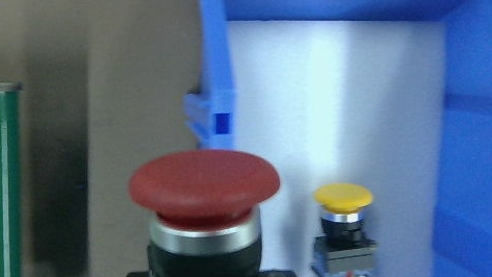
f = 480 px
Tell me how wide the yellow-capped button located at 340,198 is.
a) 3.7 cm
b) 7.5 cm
a)
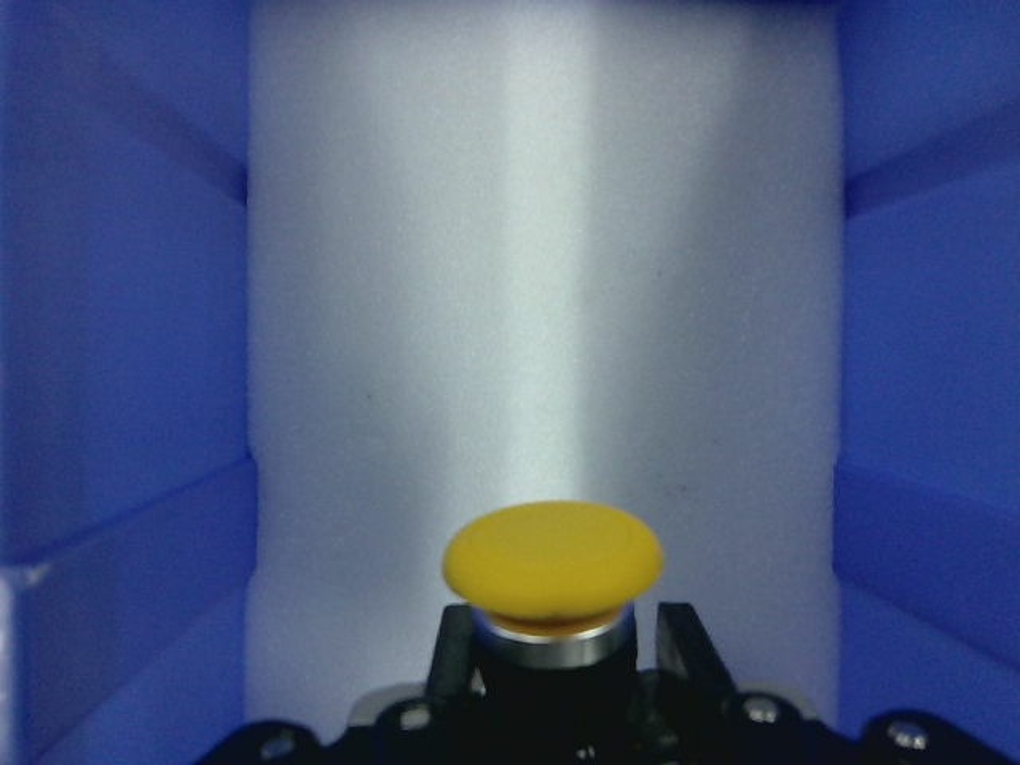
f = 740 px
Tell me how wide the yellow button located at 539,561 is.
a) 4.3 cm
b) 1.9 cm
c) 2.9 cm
a)
